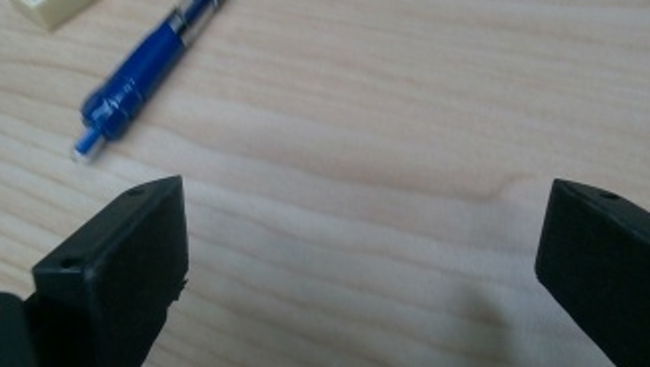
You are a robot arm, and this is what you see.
Question: What distance is pixel (410,217) from the camera at, in millimeters?
Answer: 126 mm

Question: Now find how far pixel (424,85) is from pixel (590,277). [millimeters]
Answer: 88 mm

Question: Could you estimate how far pixel (404,197) is from the camera, in millimeters?
Answer: 129 mm

Question: How far is pixel (498,269) away from pixel (189,137), in millimeters?
Answer: 101 mm

Question: How far are pixel (410,217) and pixel (189,127) from each other, in millimeters?
Answer: 76 mm

Question: i need the depth for pixel (498,269)
[millimeters]
Answer: 119 mm

